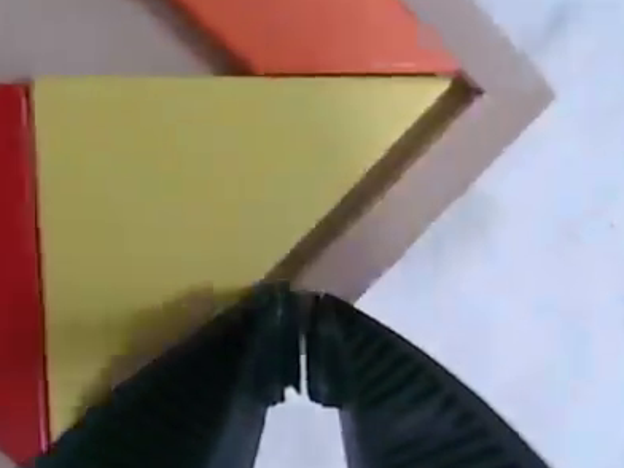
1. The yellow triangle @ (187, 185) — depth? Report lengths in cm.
Depth: 11.8 centimetres.
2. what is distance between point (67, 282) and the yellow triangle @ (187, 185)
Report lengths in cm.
Best guess: 2.5 centimetres.
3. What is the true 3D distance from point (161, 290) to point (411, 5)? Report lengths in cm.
Just about 6.3 centimetres.
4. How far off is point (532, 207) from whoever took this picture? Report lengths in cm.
The camera is 13.2 centimetres from point (532, 207).
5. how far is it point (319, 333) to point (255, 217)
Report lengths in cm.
I get 2.2 centimetres.
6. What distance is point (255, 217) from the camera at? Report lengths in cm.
That's 11.9 centimetres.
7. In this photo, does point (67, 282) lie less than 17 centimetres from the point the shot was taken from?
Yes
